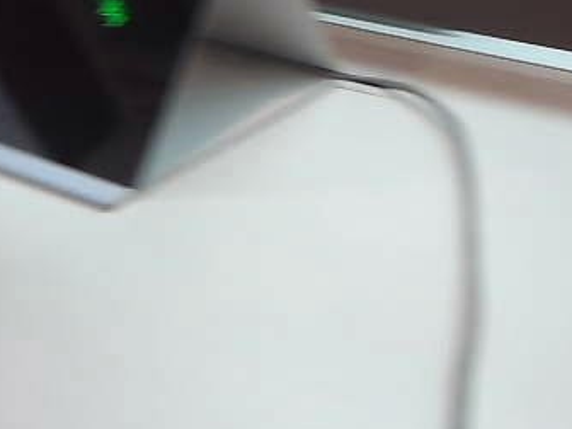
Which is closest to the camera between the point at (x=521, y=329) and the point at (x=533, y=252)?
The point at (x=521, y=329)
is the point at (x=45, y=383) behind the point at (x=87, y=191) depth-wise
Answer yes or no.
No
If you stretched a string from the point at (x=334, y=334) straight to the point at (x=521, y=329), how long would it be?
91 mm
